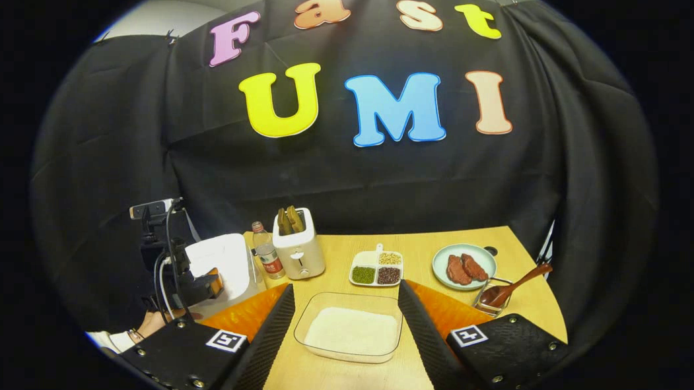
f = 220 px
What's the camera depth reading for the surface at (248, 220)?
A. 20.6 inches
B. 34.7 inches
B
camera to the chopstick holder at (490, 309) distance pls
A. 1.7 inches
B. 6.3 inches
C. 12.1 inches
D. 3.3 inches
C
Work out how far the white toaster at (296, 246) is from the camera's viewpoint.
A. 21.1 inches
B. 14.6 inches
A
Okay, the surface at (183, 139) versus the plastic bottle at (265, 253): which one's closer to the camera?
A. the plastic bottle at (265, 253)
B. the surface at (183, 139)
A
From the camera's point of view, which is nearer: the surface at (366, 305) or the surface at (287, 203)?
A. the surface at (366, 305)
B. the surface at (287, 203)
A
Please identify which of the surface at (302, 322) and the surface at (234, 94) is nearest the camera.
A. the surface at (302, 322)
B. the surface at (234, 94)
A
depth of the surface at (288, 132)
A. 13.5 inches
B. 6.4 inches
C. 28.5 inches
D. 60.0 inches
C
